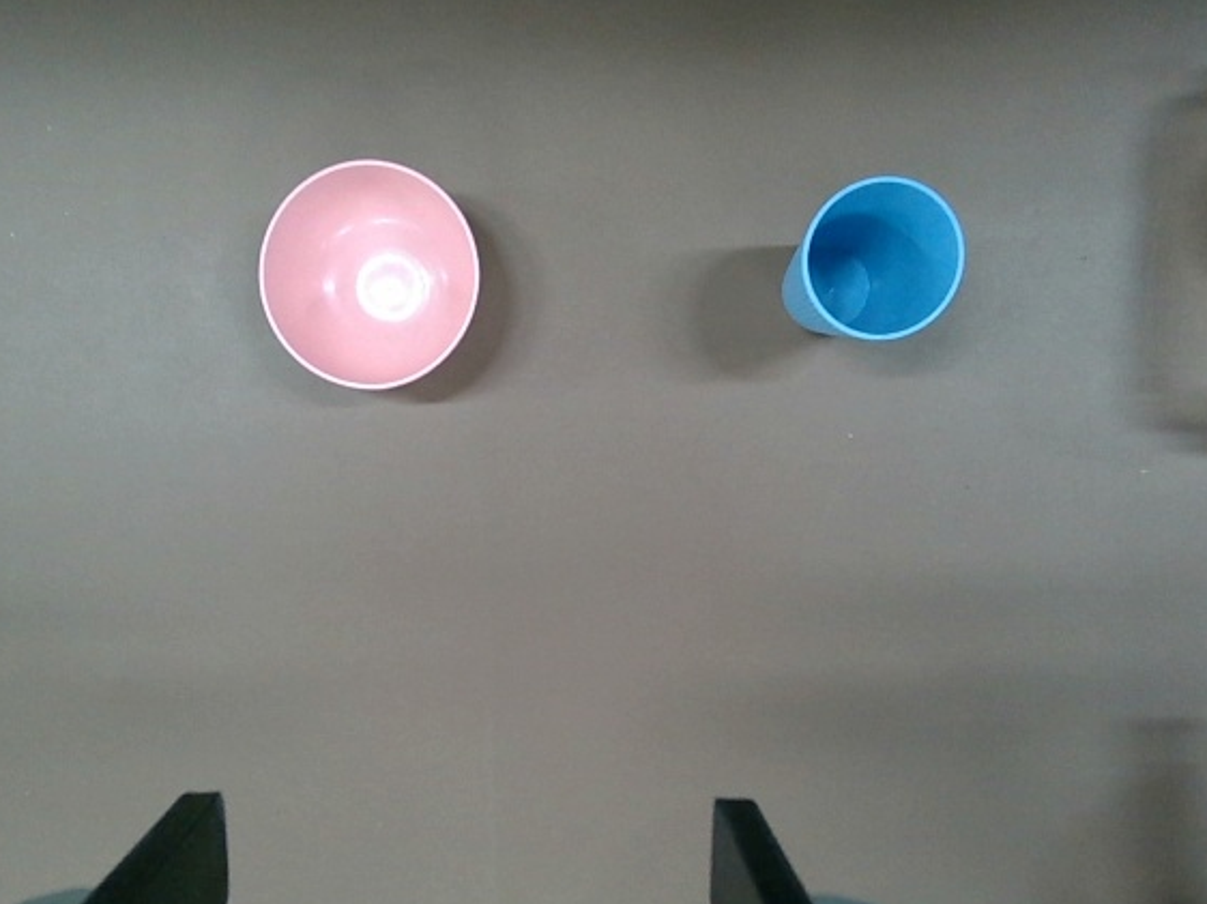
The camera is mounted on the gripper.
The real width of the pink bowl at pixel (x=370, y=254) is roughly 133 millimetres.
